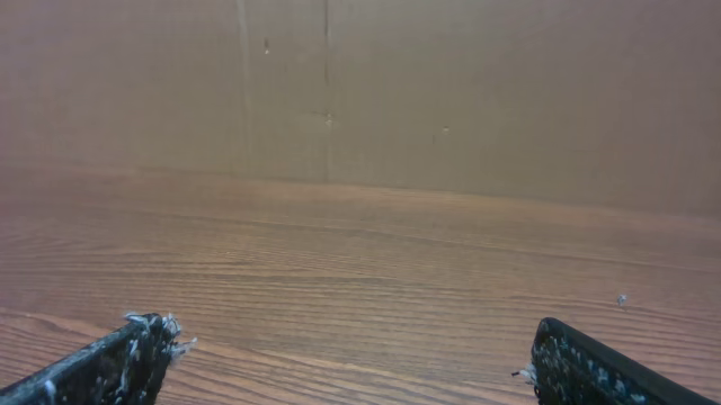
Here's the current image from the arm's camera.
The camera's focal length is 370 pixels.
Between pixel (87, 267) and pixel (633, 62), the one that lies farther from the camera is pixel (633, 62).
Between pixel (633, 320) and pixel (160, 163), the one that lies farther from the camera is pixel (160, 163).
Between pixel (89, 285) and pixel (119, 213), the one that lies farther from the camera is pixel (119, 213).
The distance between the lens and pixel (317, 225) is 52.3 centimeters.
